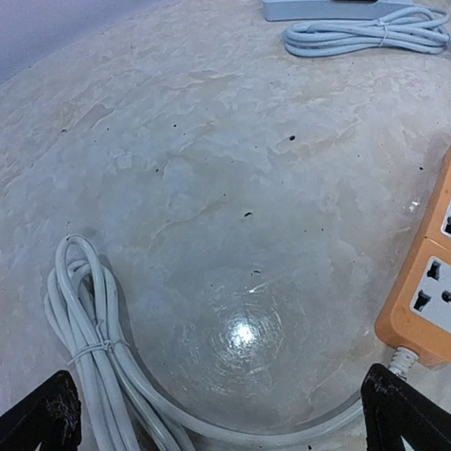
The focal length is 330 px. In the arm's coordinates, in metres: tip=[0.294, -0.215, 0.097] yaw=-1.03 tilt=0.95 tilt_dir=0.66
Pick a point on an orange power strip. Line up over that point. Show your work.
Orange power strip: at (428, 316)
Where the gripper would land: (246, 387)
Error right in the image ~ 0.100 m
Error up in the image ~ 0.024 m
Image right, in the arm's axes = (cos(yaw), sin(yaw)) = (cos(-1.03), sin(-1.03)) = (0.515, -0.857)
Image up, in the arm's axes = (-sin(yaw), cos(yaw)) = (0.857, 0.515)
Move = error right * image right + error up * image up = 0.100 * (0.515, -0.857) + 0.024 * (0.857, 0.515) = (0.072, -0.073) m
Target = tip + move = (0.294, -0.215) + (0.072, -0.073) = (0.366, -0.288) m
Length of the move = sqrt(0.072**2 + (-0.073)**2) = 0.103 m
Lined up before the move (within 0.02 m)? 0.103 >= 0.02, so no
